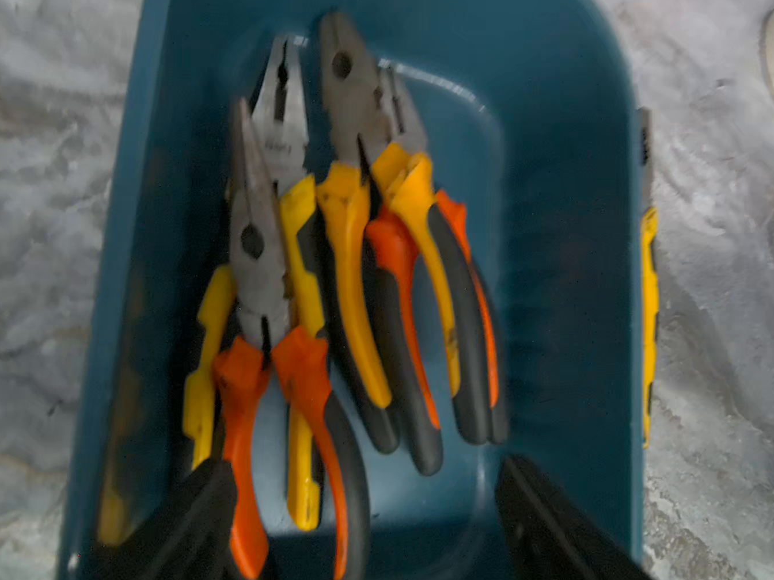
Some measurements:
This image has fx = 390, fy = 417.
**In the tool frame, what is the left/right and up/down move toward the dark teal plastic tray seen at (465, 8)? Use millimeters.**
The sideways and vertical offset from the gripper's axis to the dark teal plastic tray seen at (465, 8) is 39 millimeters right and 104 millimeters up.

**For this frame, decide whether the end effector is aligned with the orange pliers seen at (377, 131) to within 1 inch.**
No.

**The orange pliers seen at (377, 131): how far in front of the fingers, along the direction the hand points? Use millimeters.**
The orange pliers seen at (377, 131) is 95 millimeters ahead.

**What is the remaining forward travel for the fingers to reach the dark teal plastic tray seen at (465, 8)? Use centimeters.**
It's 12.0 centimeters.

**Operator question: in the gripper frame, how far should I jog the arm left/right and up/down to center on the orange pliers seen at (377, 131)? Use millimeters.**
The alignment correction needed for the orange pliers seen at (377, 131) in the gripper's own frame is 4 millimeters right and 63 millimeters up.

